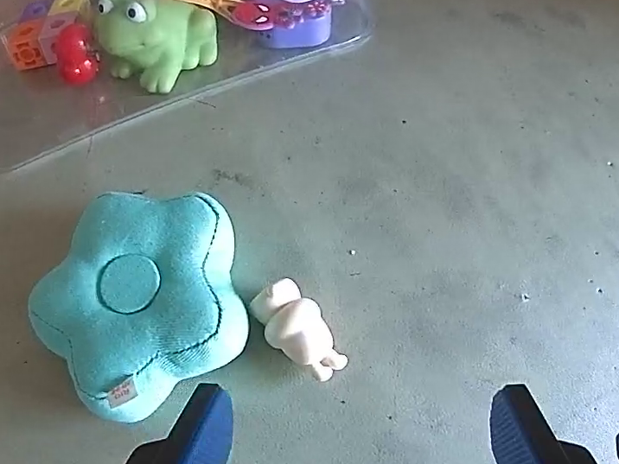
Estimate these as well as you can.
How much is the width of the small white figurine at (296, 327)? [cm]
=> roughly 1.8 cm
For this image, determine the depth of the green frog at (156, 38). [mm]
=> roughly 205 mm
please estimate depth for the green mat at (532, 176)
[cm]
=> roughly 22.5 cm
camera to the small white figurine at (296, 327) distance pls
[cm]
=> roughly 16.6 cm
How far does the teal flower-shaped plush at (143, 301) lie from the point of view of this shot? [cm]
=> roughly 15.8 cm
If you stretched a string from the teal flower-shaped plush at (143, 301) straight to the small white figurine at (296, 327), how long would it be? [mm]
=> roughly 50 mm
